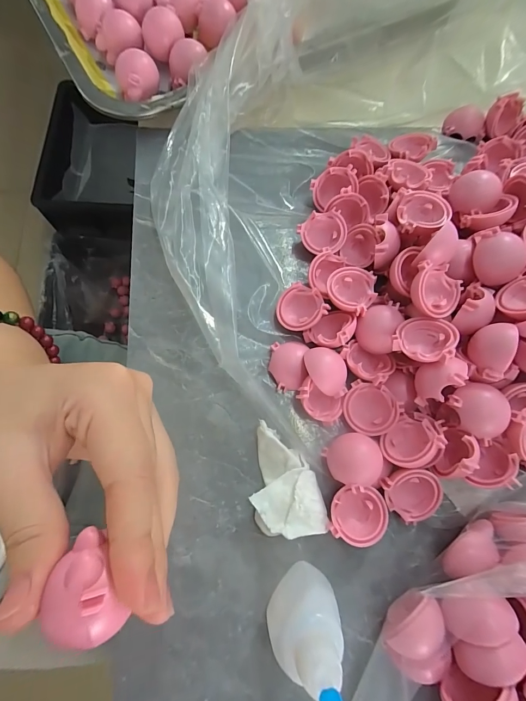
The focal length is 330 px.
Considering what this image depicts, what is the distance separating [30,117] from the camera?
4.799 ft

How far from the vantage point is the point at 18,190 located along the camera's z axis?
1.634m

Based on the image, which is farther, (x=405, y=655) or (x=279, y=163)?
(x=279, y=163)

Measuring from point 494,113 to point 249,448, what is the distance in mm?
297

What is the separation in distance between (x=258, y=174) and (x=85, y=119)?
3.311 feet

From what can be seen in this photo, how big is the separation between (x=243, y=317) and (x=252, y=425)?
0.068m

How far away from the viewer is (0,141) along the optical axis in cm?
151.0

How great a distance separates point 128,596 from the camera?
4.02 inches

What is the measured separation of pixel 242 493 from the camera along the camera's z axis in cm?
18.8

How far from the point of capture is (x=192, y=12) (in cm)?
25.0

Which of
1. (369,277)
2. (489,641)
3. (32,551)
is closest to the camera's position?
(32,551)

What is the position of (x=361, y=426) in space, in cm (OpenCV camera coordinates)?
(5.7, 4.4, 19.2)

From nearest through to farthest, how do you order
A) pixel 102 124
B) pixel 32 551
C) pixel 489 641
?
pixel 32 551 → pixel 489 641 → pixel 102 124

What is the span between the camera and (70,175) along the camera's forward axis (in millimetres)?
939

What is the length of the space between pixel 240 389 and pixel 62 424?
9.9 centimetres

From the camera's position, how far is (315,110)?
0.843 feet

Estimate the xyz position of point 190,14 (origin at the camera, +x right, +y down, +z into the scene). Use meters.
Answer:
(-0.055, -0.254, 0.252)

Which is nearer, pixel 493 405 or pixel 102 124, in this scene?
pixel 493 405

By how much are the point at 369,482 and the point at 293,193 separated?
196 millimetres

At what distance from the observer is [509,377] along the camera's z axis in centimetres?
18.2

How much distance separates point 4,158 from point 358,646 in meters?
2.133

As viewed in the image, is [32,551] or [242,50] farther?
[242,50]

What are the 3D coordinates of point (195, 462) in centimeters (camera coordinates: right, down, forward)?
(-3.8, 6.4, 19.0)
